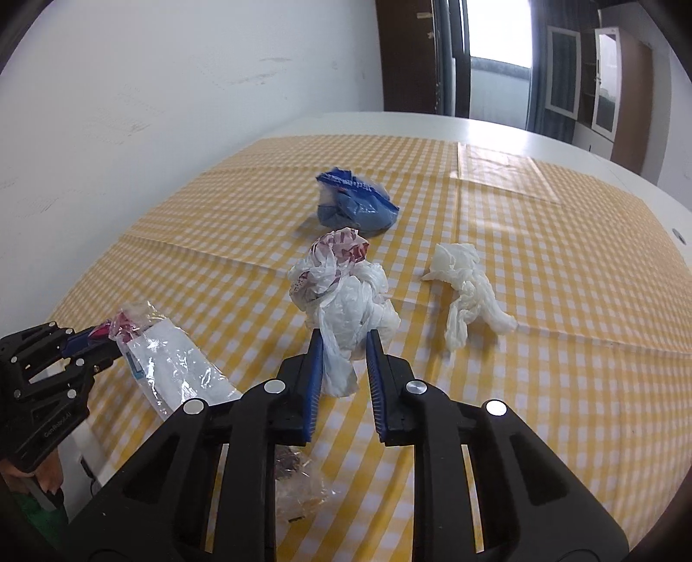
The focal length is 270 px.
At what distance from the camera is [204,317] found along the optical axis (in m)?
0.230

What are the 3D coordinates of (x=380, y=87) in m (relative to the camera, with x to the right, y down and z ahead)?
(0.299, -1.508, 1.744)

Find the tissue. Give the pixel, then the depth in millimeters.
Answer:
(467, 294), 184 millimeters

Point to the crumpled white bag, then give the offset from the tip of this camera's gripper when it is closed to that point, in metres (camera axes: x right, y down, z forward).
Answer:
(346,298), offset (0.000, -0.025, -0.001)

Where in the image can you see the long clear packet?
[173, 368]

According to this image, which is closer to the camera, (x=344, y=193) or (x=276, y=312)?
(x=276, y=312)

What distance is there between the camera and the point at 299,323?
0.216 meters

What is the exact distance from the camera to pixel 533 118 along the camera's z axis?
6.870ft

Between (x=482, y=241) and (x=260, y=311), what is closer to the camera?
(x=260, y=311)

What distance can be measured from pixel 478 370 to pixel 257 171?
0.525 m

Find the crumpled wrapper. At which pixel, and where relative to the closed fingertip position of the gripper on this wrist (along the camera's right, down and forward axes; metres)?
(355, 205), offset (0.010, -0.105, 0.131)

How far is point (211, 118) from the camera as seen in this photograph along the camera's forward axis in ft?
1.972

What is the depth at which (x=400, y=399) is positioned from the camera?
0.074 meters

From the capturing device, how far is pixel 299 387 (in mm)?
80

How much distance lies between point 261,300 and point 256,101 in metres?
0.817

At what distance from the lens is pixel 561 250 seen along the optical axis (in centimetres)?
24.7

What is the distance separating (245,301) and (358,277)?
0.147 m

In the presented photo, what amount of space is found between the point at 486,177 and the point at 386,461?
45.2 centimetres

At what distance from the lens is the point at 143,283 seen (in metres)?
0.280

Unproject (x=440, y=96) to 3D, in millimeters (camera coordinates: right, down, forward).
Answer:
(831, -1519, 1793)

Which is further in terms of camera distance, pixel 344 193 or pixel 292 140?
pixel 292 140
